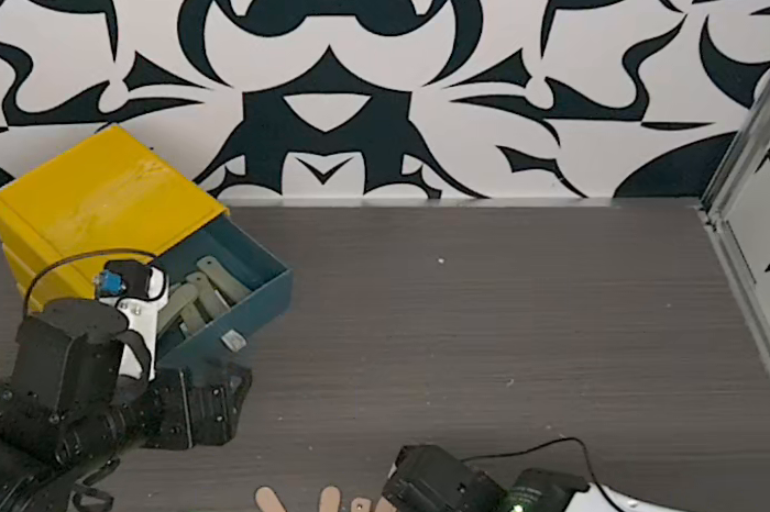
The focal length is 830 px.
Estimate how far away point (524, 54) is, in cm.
108.7
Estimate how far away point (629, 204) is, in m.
1.259
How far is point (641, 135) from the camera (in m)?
1.181
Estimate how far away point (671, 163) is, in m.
1.213
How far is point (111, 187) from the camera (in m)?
0.939
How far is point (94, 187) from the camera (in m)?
0.941
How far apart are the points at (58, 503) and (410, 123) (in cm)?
81.1
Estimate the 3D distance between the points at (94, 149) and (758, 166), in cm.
91.9
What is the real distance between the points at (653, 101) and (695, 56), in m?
0.077
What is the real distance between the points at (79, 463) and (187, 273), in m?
0.407
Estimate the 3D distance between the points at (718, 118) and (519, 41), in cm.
32.4
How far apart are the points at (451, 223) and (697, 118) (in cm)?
36.8
